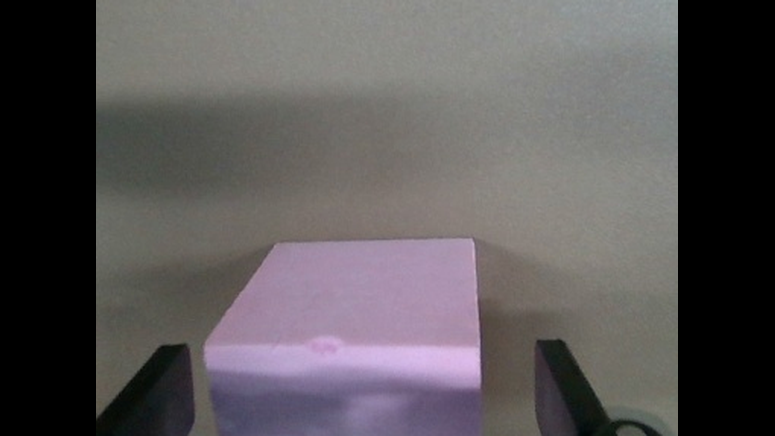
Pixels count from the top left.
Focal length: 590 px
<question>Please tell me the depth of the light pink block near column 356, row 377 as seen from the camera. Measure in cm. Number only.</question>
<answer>11.9</answer>
